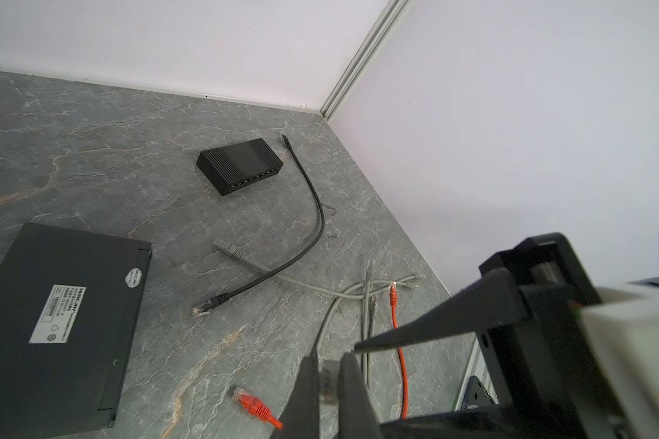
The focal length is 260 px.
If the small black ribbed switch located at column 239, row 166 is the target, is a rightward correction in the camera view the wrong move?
Yes.
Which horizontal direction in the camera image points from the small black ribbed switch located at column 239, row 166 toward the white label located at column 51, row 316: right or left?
Left.
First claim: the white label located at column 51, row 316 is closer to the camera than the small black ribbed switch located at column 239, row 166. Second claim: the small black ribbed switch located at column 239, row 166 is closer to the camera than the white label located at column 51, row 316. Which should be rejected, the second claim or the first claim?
The second claim.
